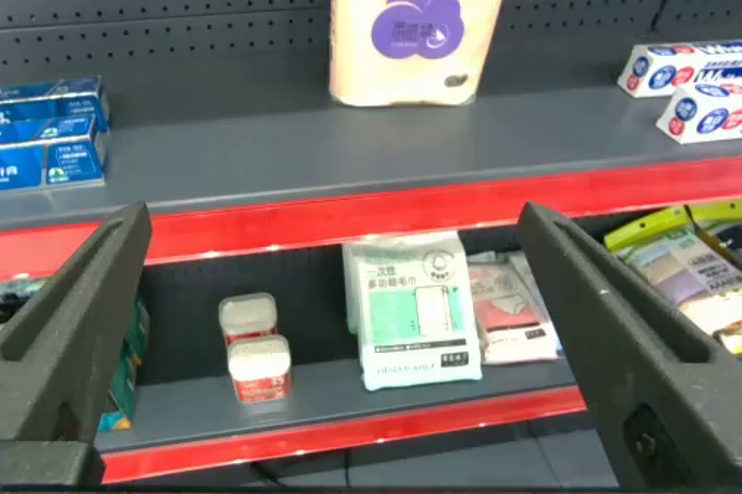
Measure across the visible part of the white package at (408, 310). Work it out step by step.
Actual size ≈ 17.8 cm
Endpoints: (354, 317), (470, 304)
Apparent size = √((470 - 354)² + (317 - 304)²) = 117 px
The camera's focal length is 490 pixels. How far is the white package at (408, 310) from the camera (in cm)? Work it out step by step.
Distance from the camera = focal length × actual size / apparent size = 490 × 17.8 / 117 = 74.5 cm
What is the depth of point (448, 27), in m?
0.45
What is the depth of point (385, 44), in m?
0.46
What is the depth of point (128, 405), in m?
0.68
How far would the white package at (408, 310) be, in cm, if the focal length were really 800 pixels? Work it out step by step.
Distance from the camera = focal length × actual size / apparent size = 800 × 17.8 / 117 = 121.7 cm
